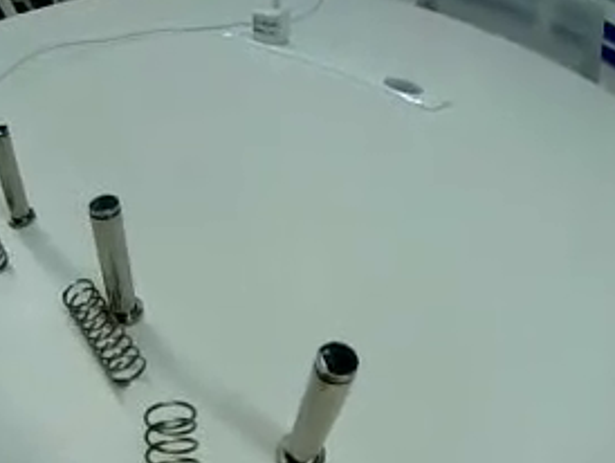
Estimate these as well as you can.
(1) Guess how far the point at (337, 270) is from the lens. Give it in cm. Roughly is fine.
Solution: Approx. 23 centimeters
(2) Not the pixel distance, the real one: how far is the point at (337, 270) from the point at (420, 412), in cm? Roughly is fine.
Solution: Approx. 8 centimeters
(3) For this image, determine the depth of the point at (420, 412). Give it in cm. Roughly is fine.
Solution: Approx. 17 centimeters
(4) What is the depth value of the point at (277, 327), in cm? Roughly is fine.
Solution: Approx. 20 centimeters
(5) Looking from the camera, how much further away is the point at (420, 167) than the point at (106, 257), in cm? Roughly is fine.
Solution: Approx. 17 centimeters
(6) How do the point at (387, 28) and the point at (443, 239) compare, which is closer to the camera?
Solution: The point at (443, 239)
